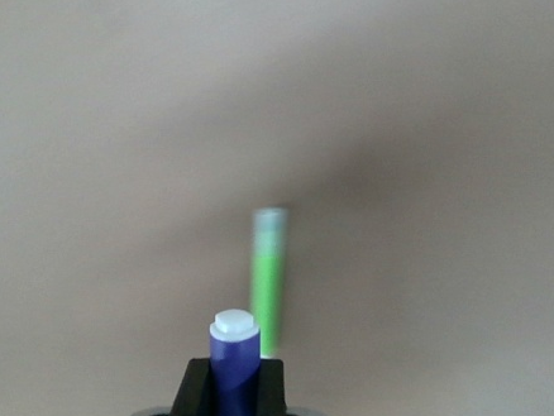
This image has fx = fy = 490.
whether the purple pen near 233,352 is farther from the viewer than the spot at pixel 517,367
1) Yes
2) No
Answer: 2
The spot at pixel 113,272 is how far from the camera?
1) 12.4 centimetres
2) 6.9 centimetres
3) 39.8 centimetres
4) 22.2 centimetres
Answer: 3
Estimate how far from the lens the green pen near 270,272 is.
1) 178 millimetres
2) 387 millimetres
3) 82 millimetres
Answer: 2
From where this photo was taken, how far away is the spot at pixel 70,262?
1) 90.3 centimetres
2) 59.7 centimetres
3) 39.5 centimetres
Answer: 3
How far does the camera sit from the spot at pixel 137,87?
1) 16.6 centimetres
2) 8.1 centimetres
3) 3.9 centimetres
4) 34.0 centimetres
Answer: 4
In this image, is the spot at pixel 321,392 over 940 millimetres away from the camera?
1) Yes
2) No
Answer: 2
